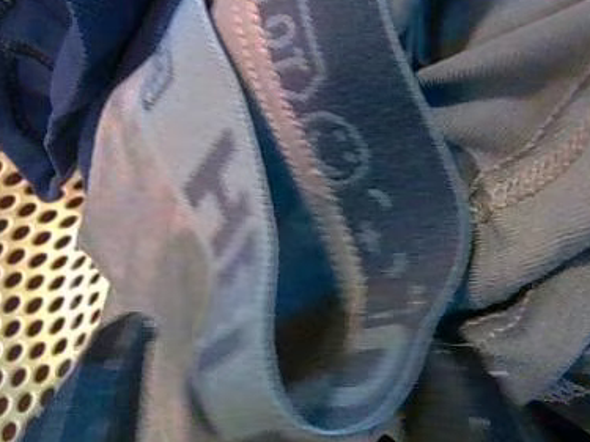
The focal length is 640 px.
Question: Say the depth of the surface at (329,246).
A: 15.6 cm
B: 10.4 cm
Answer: B: 10.4 cm

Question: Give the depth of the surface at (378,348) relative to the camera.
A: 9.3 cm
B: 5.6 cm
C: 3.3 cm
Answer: A: 9.3 cm

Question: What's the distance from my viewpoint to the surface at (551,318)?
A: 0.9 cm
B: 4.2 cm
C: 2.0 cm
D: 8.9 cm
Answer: D: 8.9 cm

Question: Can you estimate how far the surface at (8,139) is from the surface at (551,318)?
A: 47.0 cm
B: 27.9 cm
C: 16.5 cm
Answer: C: 16.5 cm

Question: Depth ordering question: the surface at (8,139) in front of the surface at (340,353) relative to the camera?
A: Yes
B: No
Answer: B: No

